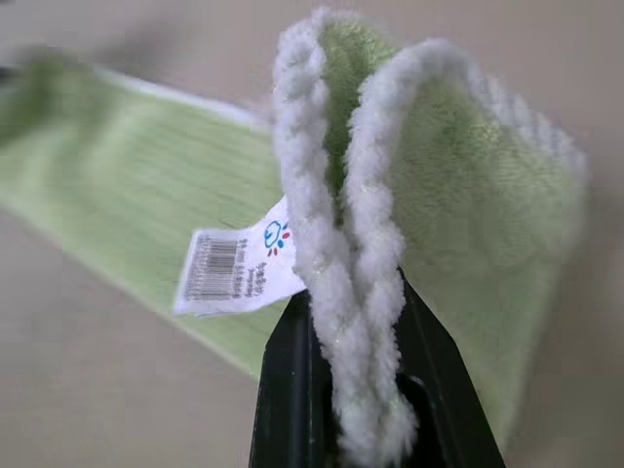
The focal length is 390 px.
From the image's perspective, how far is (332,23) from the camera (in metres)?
0.09

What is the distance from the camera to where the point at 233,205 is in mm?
199

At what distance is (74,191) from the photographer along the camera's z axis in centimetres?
23.5

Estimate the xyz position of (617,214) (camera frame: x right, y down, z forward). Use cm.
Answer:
(11.3, -0.7, 13.8)

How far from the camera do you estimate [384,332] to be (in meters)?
0.06

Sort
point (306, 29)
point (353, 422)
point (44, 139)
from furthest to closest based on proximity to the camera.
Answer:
point (44, 139) → point (306, 29) → point (353, 422)

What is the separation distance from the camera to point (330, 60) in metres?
0.09

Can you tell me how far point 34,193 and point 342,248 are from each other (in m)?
0.26

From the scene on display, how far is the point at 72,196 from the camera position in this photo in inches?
9.20

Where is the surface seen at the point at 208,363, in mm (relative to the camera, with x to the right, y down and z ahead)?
(-44, 58, 171)

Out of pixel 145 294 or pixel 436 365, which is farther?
pixel 145 294

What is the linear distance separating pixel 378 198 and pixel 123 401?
169 millimetres

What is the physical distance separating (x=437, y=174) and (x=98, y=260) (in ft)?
0.61

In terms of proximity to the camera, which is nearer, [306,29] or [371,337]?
[371,337]

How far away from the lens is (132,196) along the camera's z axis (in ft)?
0.72

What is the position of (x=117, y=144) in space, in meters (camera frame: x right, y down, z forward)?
(-0.120, -0.056, 0.241)

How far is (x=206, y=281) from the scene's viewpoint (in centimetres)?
12.4

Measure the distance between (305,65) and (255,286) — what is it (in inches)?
2.40

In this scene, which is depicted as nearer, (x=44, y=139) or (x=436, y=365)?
(x=436, y=365)

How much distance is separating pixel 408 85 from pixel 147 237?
168 millimetres

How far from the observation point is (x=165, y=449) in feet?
0.53

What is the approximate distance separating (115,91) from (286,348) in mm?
266

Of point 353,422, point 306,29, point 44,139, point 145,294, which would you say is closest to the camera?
point 353,422
